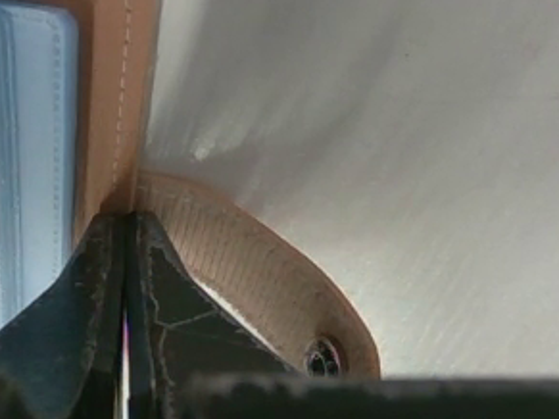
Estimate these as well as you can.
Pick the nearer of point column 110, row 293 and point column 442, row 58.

point column 110, row 293

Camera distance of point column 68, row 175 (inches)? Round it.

5 inches

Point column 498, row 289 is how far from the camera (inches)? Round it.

7 inches

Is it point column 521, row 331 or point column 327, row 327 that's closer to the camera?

point column 327, row 327

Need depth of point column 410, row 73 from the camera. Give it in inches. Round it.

5 inches

